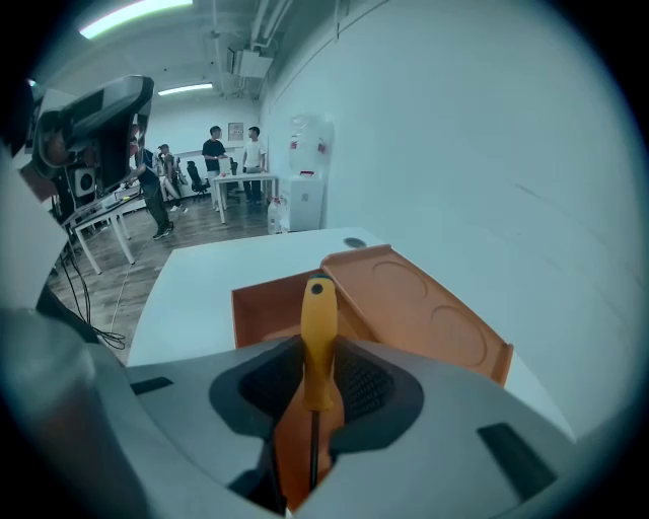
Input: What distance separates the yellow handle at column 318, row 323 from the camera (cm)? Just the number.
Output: 10.5
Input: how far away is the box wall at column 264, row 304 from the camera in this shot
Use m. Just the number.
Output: 0.197
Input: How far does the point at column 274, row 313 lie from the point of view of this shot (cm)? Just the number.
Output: 20.6
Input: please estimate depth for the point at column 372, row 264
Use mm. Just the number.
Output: 224
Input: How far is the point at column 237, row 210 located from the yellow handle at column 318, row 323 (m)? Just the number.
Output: 3.369
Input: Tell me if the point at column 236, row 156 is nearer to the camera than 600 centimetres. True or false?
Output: True
